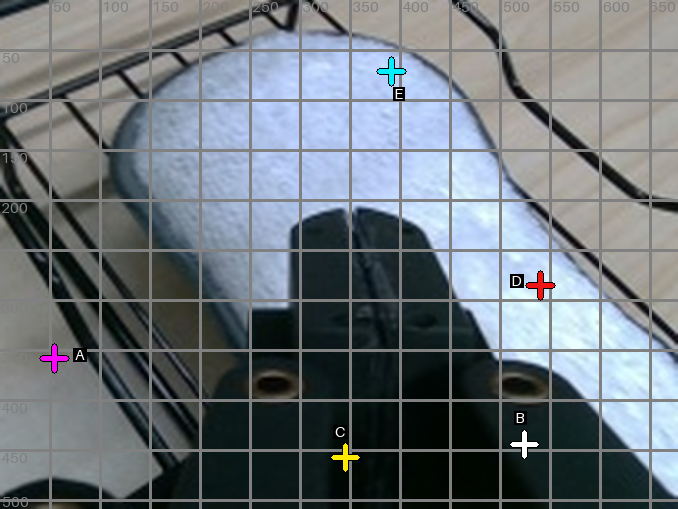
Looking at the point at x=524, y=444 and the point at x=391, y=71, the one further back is the point at x=391, y=71.
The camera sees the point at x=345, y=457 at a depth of 82 millimeters.
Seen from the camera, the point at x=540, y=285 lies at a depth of 162 millimeters.
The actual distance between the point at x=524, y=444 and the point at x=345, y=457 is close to 24 millimeters.
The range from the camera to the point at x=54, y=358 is 179 millimeters.
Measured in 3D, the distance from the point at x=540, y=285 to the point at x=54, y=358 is 120 millimeters.
